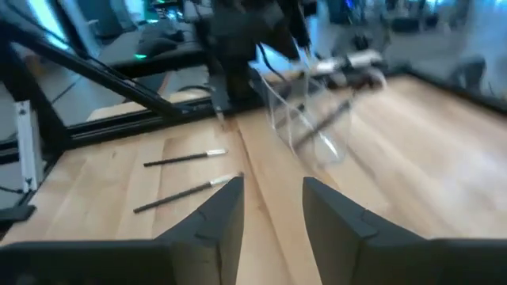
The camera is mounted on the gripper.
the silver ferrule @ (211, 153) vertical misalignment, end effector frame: Down: 10.3 centimetres.
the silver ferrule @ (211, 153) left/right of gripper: Left.
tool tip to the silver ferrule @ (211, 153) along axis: 28.4 centimetres.
